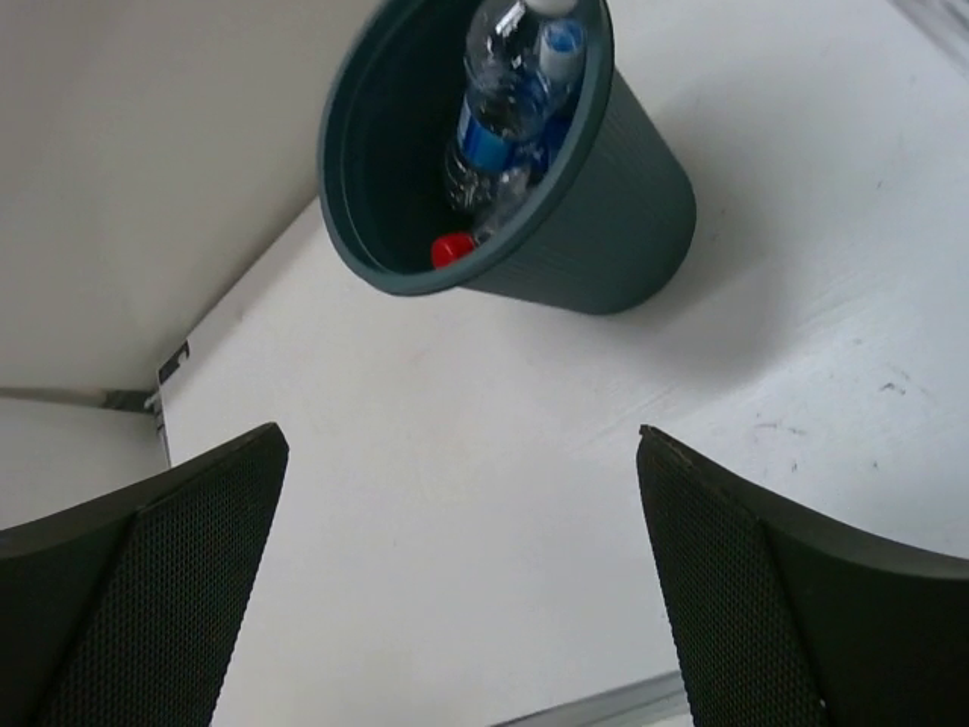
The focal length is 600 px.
**Question:** Hey, is the hand aimed at the bottle at [506, 109] to within about 3.6 centimetres? (Y/N)
**Answer:** N

**Question:** Test item: indicate whether the bin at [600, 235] is located left or right of the gripper.
**Answer:** Right

**Question:** How much reach is still needed along the approach axis to get level with the bottle at [506, 109]?
**Answer:** 29 centimetres

**Question:** Is the bin beyond where the jaws end up after a 50 centimetres advance along their pointing direction? (Y/N)
**Answer:** N

